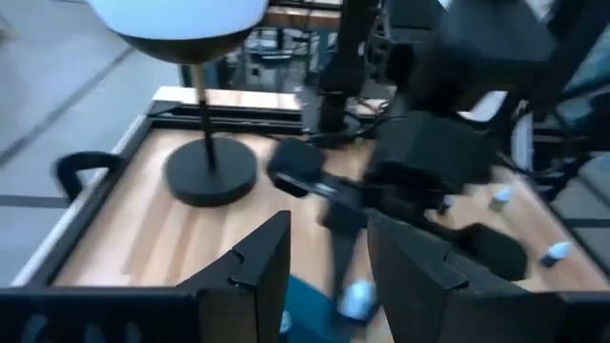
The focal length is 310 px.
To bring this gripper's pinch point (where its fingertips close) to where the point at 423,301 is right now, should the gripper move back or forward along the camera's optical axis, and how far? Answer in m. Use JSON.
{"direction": "back", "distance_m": 0.040}

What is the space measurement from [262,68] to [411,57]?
2.647 metres

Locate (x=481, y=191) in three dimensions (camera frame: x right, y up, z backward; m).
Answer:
(0.319, -0.030, -0.561)

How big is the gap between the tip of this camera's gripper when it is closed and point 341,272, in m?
0.106

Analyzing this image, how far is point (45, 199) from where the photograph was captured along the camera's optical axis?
1576 millimetres

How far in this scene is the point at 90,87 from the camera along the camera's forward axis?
2.513 m

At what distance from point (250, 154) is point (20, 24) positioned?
449.5 cm

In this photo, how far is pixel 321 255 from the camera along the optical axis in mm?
426

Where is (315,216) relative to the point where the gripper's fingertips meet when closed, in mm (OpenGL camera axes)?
(2, -47, -370)

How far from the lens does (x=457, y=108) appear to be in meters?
0.212

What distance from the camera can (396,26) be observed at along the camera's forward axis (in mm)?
272

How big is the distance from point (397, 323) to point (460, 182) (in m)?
0.114

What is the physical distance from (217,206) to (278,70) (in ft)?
8.170

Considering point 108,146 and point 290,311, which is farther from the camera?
point 108,146

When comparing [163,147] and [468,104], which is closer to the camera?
[468,104]

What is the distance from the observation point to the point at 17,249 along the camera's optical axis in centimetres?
134.7

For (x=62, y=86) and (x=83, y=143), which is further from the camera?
(x=62, y=86)

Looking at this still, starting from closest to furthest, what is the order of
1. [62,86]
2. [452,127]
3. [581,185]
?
[452,127]
[581,185]
[62,86]

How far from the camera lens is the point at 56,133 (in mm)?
2016

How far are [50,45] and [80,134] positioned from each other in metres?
1.794

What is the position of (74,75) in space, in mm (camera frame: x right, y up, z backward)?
(-2012, 855, -2643)

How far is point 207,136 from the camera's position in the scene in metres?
0.473

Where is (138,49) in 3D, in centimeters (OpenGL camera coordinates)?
(-18.4, 13.7, -33.4)

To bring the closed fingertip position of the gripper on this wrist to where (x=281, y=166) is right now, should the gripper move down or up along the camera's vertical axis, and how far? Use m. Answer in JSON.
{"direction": "up", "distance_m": 0.025}

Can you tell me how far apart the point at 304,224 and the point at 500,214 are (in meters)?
0.337

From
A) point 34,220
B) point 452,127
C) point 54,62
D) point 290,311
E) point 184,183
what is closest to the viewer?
point 452,127

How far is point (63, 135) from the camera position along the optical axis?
6.577ft
